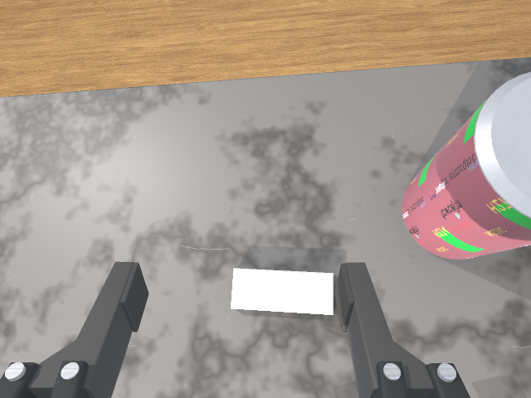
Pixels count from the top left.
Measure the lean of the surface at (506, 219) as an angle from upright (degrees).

0 degrees.

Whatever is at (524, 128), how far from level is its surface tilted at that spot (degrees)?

0 degrees.

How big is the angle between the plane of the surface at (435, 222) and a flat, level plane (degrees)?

90 degrees.

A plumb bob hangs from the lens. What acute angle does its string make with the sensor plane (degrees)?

74 degrees.

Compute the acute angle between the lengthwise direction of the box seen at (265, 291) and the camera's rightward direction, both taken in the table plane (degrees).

3 degrees.

